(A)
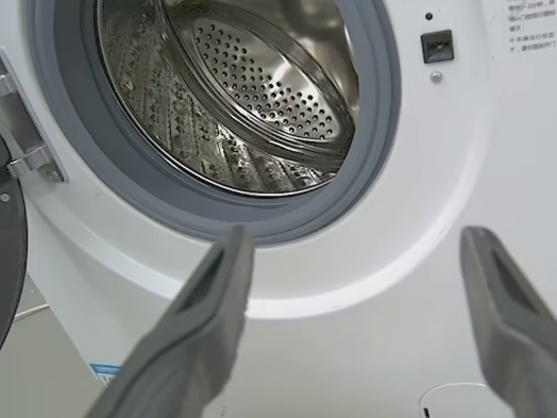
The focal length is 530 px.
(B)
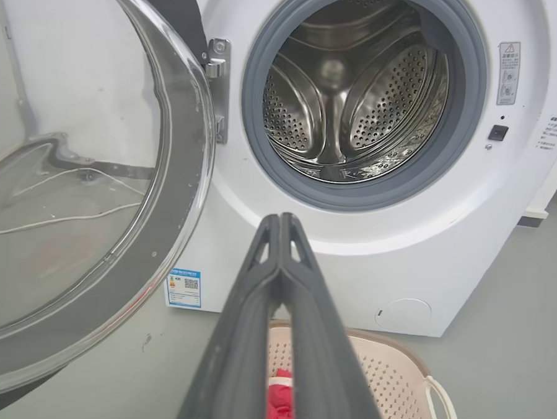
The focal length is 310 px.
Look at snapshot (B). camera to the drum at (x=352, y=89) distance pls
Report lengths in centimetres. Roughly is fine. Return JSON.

{"estimate_cm": 76}

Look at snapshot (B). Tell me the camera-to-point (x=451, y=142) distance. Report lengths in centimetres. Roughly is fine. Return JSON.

{"estimate_cm": 45}

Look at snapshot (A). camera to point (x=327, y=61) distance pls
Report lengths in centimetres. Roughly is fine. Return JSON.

{"estimate_cm": 81}

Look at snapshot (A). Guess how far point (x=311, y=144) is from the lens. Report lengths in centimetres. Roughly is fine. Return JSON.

{"estimate_cm": 85}

